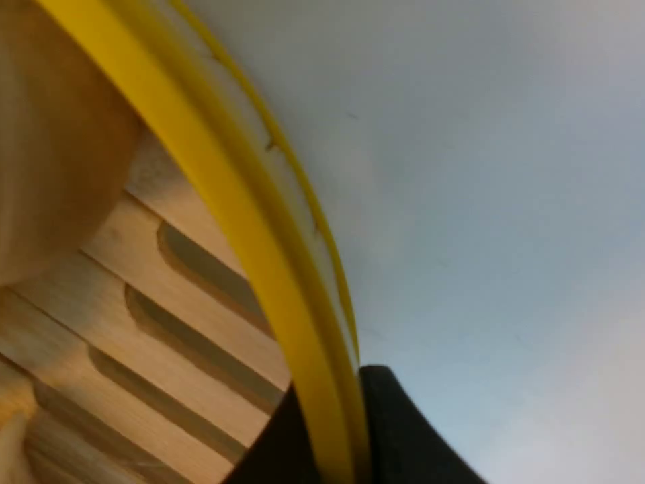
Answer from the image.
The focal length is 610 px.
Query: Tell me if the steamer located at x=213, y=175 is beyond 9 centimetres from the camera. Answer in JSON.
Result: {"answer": false}
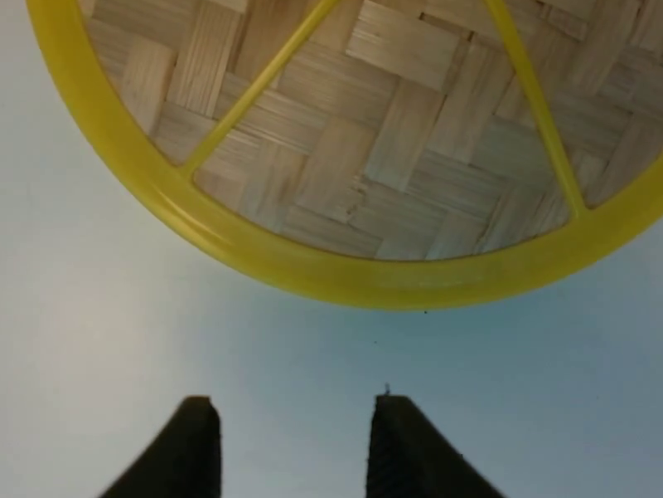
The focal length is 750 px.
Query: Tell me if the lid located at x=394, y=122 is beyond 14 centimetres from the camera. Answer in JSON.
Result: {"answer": true}
